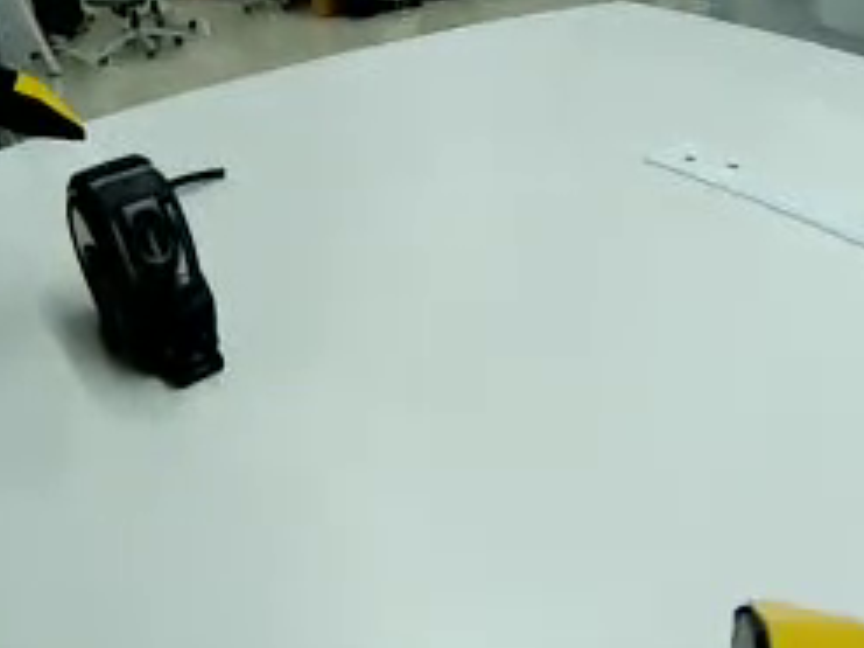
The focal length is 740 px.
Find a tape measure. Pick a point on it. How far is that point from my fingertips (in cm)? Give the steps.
Where the fingertips would meet: at (356, 610), depth ≈ 12.5 cm
Tape measure: at (148, 264), depth ≈ 31.6 cm
Forward = object depth − fingertip depth = 31.6 − 12.5 = 19.1 cm
Right of the fingertips ≈ -8.5 cm
Down from the fingertips ≈ -6.5 cm
Total distance = √(forward² + right² + down²) = √(19.1² + (-8.5)² + (-6.5)²) = 21.9 cm
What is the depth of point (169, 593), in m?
0.226
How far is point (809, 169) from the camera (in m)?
0.481
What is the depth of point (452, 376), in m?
0.317
